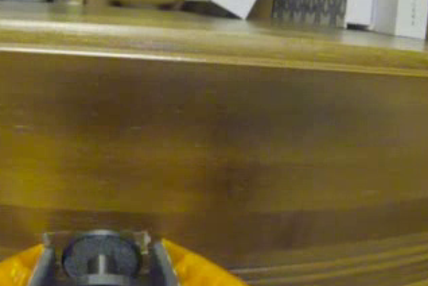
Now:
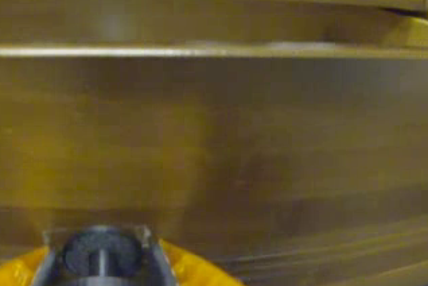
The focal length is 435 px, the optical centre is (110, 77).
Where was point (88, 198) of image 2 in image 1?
moved
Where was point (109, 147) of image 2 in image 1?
moved
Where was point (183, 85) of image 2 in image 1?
moved
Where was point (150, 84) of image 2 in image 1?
moved
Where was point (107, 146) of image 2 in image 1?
moved
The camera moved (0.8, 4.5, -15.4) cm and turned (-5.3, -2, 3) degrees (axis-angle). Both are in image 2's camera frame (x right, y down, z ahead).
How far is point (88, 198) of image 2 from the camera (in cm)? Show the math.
In image 1: it moved, so can't triangulate
Depth ~ 14.3 cm
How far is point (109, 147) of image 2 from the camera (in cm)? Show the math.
In image 1: it moved, so can't triangulate
Depth ~ 13.8 cm
